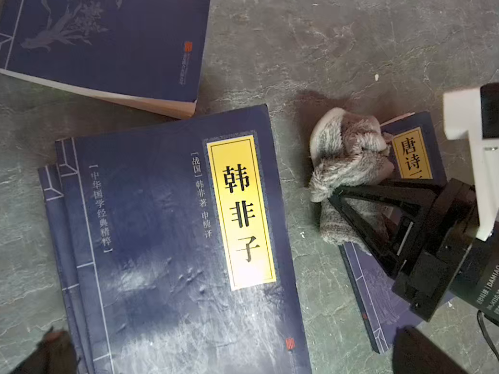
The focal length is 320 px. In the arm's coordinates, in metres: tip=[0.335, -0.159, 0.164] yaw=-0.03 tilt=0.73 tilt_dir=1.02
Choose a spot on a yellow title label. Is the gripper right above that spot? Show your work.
Yellow title label: at (233, 157)
Spot straight below the gripper: (163, 281)
Gap right in the image ≈ 0.039 m
Gap up in the image ≈ 0.069 m
Image right, in the arm's axes = (cos(yaw), sin(yaw)) = (cos(-0.03), sin(-0.03)) = (1.000, -0.030)
Image up, in the arm's axes = (-sin(yaw), cos(yaw)) = (0.030, 1.000)
Move = gap right · image right + gap up · image up = 0.039 · (1.000, -0.030) + 0.069 · (0.030, 1.000) = (0.041, 0.068) m
Goal = tip + move = (0.335, -0.159) + (0.041, 0.068) = (0.376, -0.091) m
Distance to move = √(0.041² + 0.068²) = 0.079 m
Lined up (within 0.02 m)? 0.079 ≥ 0.02, so no
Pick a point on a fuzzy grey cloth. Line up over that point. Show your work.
Fuzzy grey cloth: at (349, 148)
Spot straight below the gripper: (163, 281)
Gap right in the image ≈ 0.152 m
Gap up in the image ≈ 0.086 m
Image right, in the arm's axes = (cos(yaw), sin(yaw)) = (cos(-0.03), sin(-0.03)) = (1.000, -0.030)
Image up, in the arm's axes = (-sin(yaw), cos(yaw)) = (0.030, 1.000)
Move = gap right · image right + gap up · image up = 0.152 · (1.000, -0.030) + 0.086 · (0.030, 1.000) = (0.155, 0.081) m
Goal = tip + move = (0.335, -0.159) + (0.155, 0.081) = (0.490, -0.078) m
Distance to move = √(0.155² + 0.081²) = 0.175 m
Lined up to begin with (within 0.02 m)? 0.175 ≥ 0.02, so no
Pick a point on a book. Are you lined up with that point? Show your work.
Book: at (102, 25)
Spot straight below the gripper: (163, 281)
Gap right in the image ≈ -0.041 m
Gap up in the image ≈ 0.157 m
Image right, in the arm's axes = (cos(yaw), sin(yaw)) = (cos(-0.03), sin(-0.03)) = (1.000, -0.030)
Image up, in the arm's axes = (-sin(yaw), cos(yaw)) = (0.030, 1.000)
Move = gap right · image right + gap up · image up = -0.041 · (1.000, -0.030) + 0.157 · (0.030, 1.000) = (-0.036, 0.158) m
Goal = tip + move = (0.335, -0.159) + (-0.036, 0.158) = (0.299, -0.001) m
Distance to move = √((-0.036)² + 0.158²) = 0.162 m
Lined up (within 0.02 m)? 0.162 ≥ 0.02, so no
